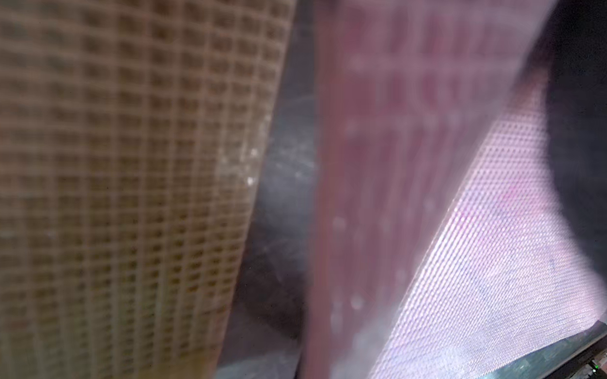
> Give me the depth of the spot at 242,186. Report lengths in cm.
5.7 cm
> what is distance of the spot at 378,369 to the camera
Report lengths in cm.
12.7 cm
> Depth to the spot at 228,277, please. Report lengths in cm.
6.8 cm
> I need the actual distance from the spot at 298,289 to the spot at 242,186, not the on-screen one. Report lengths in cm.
3.4 cm
